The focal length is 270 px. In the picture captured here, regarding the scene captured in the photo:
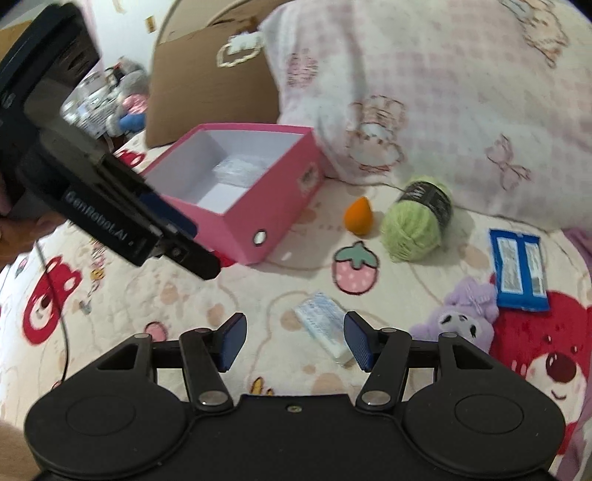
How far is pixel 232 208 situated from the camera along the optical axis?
279 millimetres

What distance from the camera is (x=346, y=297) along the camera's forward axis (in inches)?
11.55

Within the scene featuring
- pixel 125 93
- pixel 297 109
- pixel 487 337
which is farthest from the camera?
pixel 125 93

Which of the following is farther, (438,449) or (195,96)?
(195,96)

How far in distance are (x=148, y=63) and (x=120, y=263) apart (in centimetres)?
108.7

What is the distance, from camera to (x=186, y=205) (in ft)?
1.015

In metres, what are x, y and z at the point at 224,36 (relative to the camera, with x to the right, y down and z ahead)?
(-0.156, -0.494, 0.461)

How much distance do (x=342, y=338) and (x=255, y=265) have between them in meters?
0.149

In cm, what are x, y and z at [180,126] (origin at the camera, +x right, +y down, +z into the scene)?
(-29.6, -33.7, 61.7)

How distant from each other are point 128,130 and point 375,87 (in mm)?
1139

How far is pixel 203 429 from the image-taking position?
4.5 cm

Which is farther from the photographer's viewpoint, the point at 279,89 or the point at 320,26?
the point at 279,89

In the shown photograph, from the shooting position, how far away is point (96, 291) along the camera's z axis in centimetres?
38.4

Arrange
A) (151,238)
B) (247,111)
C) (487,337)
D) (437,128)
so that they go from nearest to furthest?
1. (151,238)
2. (487,337)
3. (437,128)
4. (247,111)

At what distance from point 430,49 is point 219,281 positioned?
0.420 meters

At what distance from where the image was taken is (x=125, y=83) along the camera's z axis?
2.952 feet

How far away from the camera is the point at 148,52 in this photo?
84.9 centimetres

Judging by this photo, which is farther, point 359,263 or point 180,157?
point 180,157

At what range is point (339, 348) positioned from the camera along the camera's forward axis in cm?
25.6

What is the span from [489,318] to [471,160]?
0.197 meters

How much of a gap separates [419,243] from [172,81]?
2.359ft

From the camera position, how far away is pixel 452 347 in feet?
0.245

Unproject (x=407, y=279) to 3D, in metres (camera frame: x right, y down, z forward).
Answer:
(0.125, 0.025, 0.287)
